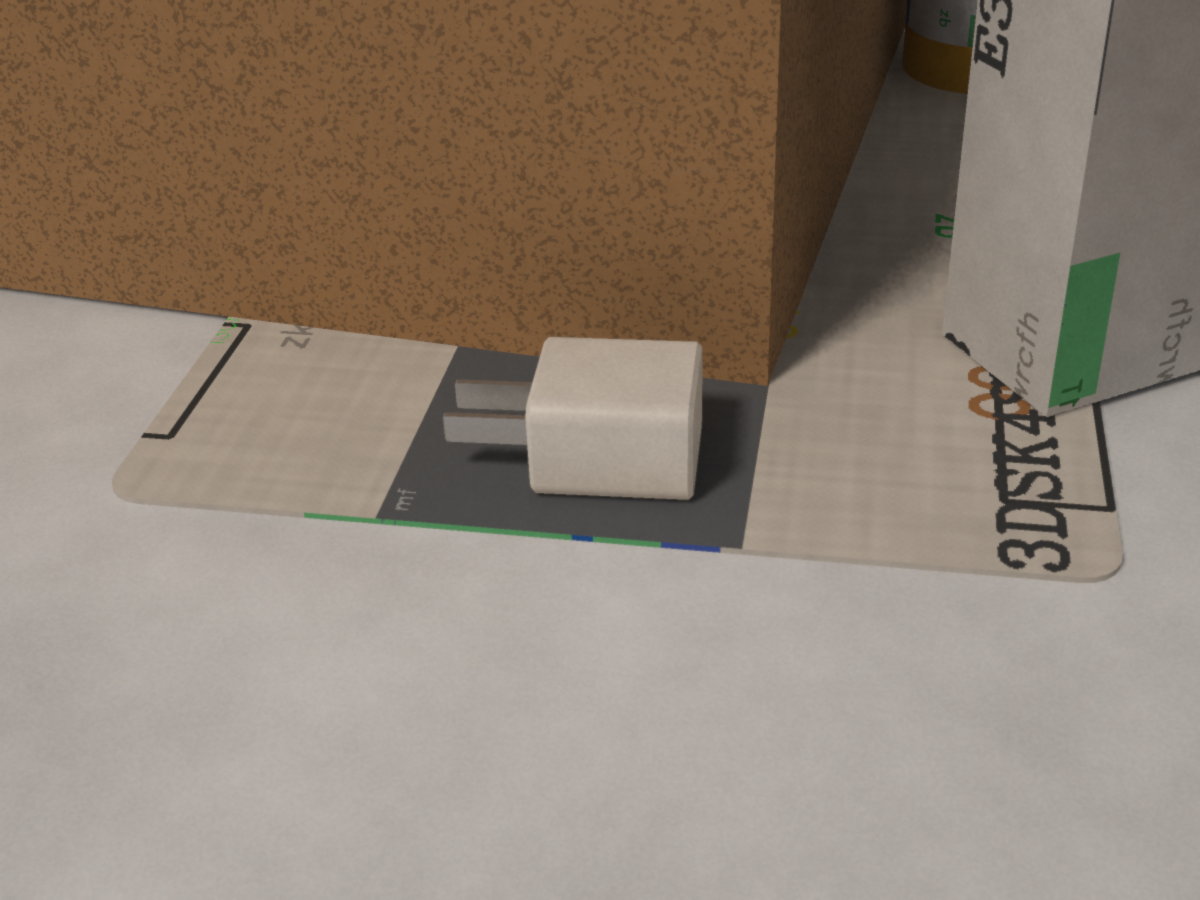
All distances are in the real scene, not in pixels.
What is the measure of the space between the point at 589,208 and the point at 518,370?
0.044 metres

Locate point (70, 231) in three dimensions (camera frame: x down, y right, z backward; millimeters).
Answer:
(-54, -131, -389)

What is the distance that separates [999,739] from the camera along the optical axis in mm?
266

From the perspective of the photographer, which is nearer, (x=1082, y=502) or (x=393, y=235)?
(x=1082, y=502)

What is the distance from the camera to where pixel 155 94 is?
1.180 feet

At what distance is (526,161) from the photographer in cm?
34.2

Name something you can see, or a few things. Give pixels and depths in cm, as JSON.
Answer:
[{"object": "charger", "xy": [597, 417], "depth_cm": 31.1}]

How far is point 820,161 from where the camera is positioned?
388 mm

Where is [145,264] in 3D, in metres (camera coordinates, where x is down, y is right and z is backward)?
(-0.046, -0.112, -0.389)

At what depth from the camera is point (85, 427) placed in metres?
0.354

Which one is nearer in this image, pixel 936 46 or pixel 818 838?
pixel 818 838

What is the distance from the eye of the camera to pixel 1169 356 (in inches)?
13.69

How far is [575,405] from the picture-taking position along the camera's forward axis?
0.312 metres

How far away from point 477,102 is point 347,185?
0.040 metres

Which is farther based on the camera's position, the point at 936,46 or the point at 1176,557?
the point at 936,46

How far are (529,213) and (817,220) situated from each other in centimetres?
8.6

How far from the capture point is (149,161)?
0.371 m

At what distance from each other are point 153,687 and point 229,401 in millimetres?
92
